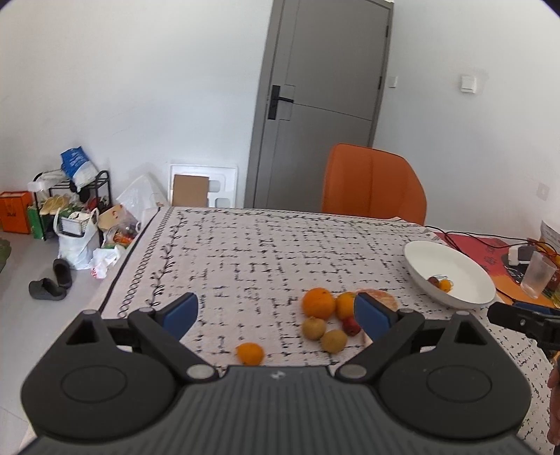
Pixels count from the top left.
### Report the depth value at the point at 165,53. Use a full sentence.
In this image, the depth of the point at 165,53 is roughly 1.28 m.

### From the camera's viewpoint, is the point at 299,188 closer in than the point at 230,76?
No.

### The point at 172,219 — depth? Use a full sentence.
From the lens, the point at 172,219 is about 0.49 m away.

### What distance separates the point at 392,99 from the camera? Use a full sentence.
In camera coordinates, the point at 392,99 has a depth of 1.52 m.

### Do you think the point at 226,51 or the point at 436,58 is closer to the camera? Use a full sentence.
Of the point at 226,51 and the point at 436,58, the camera is closer to the point at 436,58.

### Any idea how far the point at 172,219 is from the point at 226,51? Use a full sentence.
The distance from the point at 172,219 to the point at 226,51 is 1.43 m.

